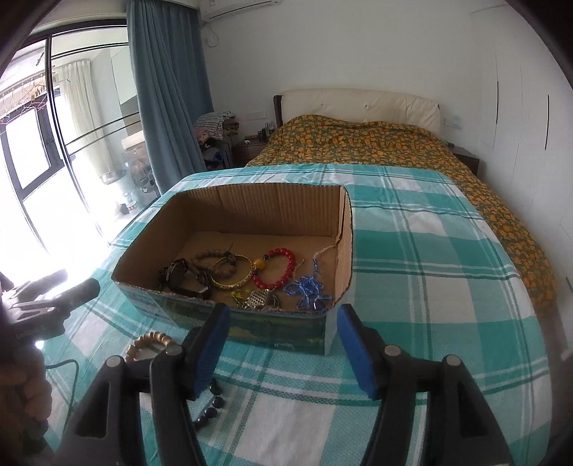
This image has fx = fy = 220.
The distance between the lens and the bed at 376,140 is 159 cm.
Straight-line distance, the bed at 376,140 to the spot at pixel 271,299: 184 cm.
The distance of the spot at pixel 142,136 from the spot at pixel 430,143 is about 294 cm.
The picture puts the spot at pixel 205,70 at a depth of 181 cm.
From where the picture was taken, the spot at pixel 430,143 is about 149 cm away.
